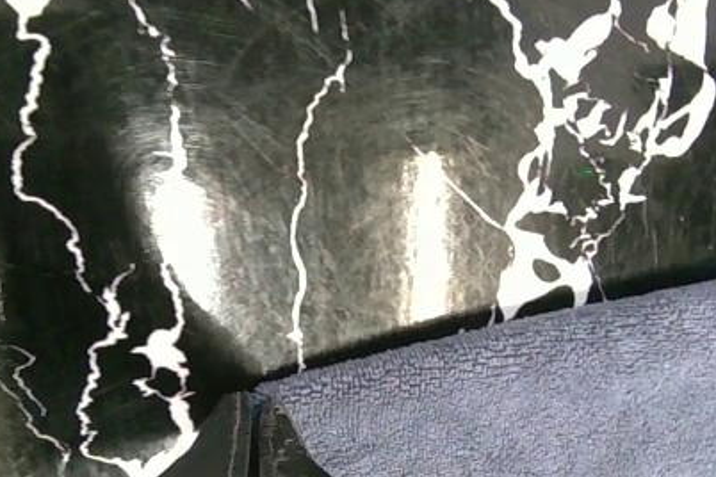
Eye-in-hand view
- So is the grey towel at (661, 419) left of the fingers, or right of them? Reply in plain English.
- To line up with the grey towel at (661, 419), the gripper must shift right.
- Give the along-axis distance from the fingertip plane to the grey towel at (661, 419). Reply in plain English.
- The grey towel at (661, 419) lies ahead of the gripper tips, along the gripper axis, by 16 millimetres.
